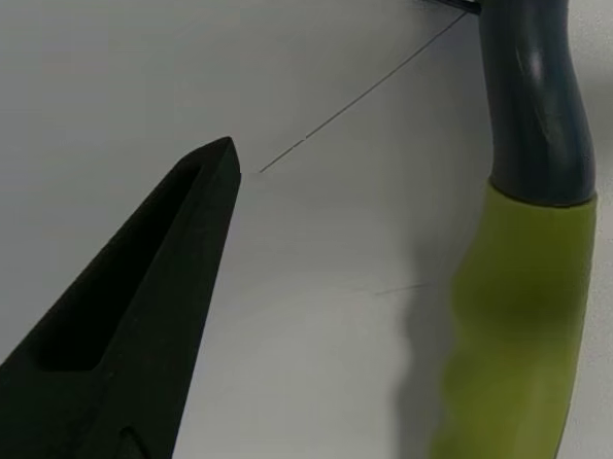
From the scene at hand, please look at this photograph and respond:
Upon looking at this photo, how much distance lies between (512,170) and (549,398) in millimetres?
51

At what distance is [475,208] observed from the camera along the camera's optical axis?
0.494 ft

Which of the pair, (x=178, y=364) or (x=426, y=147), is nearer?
(x=178, y=364)

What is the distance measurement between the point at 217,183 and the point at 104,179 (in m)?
0.062

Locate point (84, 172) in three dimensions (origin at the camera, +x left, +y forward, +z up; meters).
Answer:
(0.050, 0.167, 0.014)

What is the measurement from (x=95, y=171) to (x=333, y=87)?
0.059 meters

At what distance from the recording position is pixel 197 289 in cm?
10.4

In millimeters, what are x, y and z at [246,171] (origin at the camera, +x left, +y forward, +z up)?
(13, 159, 14)

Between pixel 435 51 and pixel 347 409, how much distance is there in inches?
3.62

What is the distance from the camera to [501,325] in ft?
0.431

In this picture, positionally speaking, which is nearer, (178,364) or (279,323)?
(178,364)

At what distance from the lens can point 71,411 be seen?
0.074m

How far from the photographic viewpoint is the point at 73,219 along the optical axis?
0.171 meters

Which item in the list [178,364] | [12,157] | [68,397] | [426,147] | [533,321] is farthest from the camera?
[12,157]

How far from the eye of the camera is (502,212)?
0.124m

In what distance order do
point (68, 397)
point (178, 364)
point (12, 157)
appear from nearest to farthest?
point (68, 397)
point (178, 364)
point (12, 157)

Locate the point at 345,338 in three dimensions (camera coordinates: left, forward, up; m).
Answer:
(-0.010, 0.167, -0.027)

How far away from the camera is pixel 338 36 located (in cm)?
14.5

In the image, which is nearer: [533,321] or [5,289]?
[533,321]

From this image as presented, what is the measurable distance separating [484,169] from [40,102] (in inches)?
3.99

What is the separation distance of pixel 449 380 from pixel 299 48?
0.264 ft

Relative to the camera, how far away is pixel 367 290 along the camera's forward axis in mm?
162

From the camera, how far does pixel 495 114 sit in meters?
0.119
